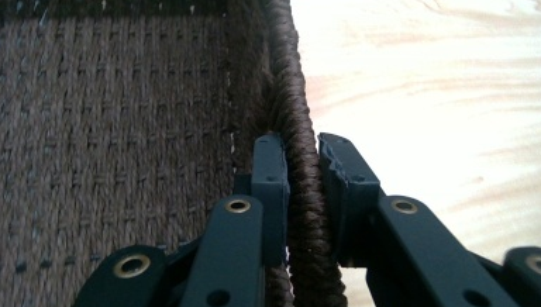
Question: Quick one: depth of pixel (269, 176)?
A) 8.2 cm
B) 16.6 cm
C) 11.6 cm
Answer: A) 8.2 cm

Question: Of pixel (485, 237) and pixel (414, 95), which lies nearer to the camera?
A) pixel (485, 237)
B) pixel (414, 95)
Answer: A) pixel (485, 237)

Question: Work out whether pixel (104, 268) or pixel (423, 175) is the more distant one.
A) pixel (104, 268)
B) pixel (423, 175)
Answer: B) pixel (423, 175)

Question: Need depth of pixel (300, 28) from the camera.
A) 26.5 cm
B) 16.9 cm
Answer: A) 26.5 cm

Question: How far from the camera would you say pixel (517, 183) is?
A) 24.8 cm
B) 13.8 cm
C) 7.6 cm
Answer: A) 24.8 cm

Question: What is the true 3D distance from pixel (517, 183) to pixel (485, 237)?
A) 6.0 cm
B) 4.3 cm
C) 3.1 cm
Answer: A) 6.0 cm

Question: How far is pixel (104, 268) to pixel (414, 95)?
A) 7.9 cm
B) 14.5 cm
C) 26.6 cm
Answer: C) 26.6 cm

